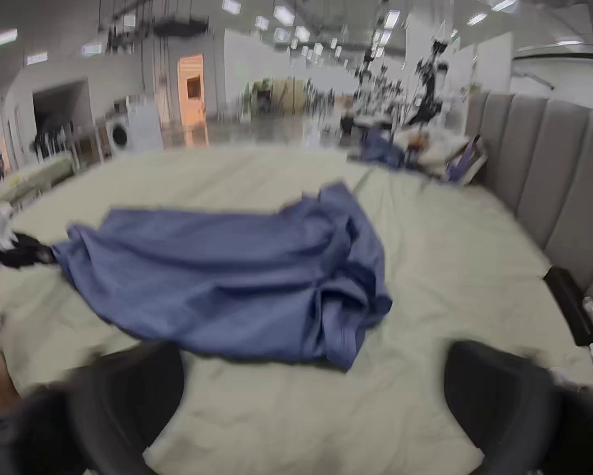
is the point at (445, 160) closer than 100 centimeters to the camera Yes.
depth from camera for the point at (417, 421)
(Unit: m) 0.154 meters or so.
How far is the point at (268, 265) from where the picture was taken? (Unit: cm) 31.5 centimeters or so.
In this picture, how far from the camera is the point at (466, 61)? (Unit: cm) The point at (466, 61) sits about 208.3 centimeters away.
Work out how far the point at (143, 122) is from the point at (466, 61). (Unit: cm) The distance is about 452.8 centimeters.
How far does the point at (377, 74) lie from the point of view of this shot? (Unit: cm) Maybe 344.1 centimeters.
